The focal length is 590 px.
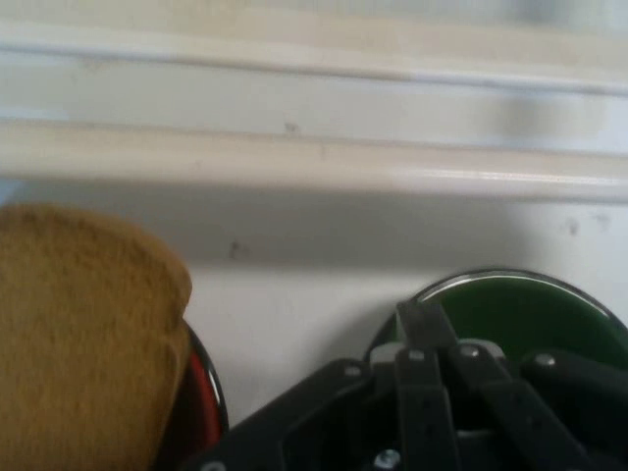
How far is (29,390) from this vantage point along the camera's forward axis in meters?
0.24

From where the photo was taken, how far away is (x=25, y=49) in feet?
1.07

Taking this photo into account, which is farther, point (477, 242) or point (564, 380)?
point (477, 242)

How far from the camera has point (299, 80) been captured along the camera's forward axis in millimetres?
351

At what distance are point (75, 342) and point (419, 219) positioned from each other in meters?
0.20

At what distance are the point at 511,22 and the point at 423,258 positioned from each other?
0.17m

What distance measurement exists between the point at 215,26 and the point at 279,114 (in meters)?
0.06

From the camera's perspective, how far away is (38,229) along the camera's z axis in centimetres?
22.7

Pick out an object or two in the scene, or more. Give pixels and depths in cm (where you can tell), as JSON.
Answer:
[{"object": "green bowl", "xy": [535, 314]}, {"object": "bread", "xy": [79, 335], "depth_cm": 23.7}]

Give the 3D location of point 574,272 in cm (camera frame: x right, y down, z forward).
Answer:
(15.3, 2.2, 35.2)

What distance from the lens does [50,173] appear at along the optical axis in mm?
223

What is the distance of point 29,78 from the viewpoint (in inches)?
12.81

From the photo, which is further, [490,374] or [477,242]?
[477,242]

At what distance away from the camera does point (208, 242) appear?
32.0 cm

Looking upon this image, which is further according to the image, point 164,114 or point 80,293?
point 164,114

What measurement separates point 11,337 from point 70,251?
0.04 m

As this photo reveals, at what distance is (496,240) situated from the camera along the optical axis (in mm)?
348

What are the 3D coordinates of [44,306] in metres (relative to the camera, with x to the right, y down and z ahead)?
(-0.106, 0.028, 0.234)
